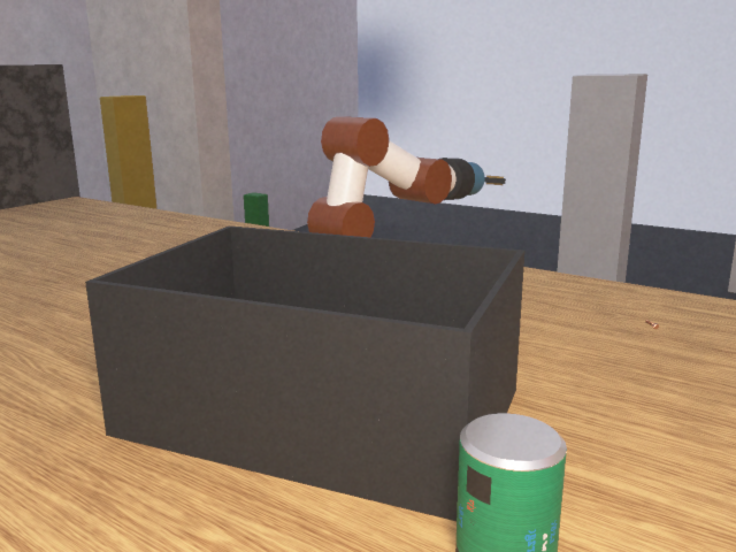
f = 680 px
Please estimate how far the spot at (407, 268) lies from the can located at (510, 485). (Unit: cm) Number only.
37.3
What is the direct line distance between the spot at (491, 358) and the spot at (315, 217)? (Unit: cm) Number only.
45.8
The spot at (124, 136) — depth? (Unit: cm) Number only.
228.0
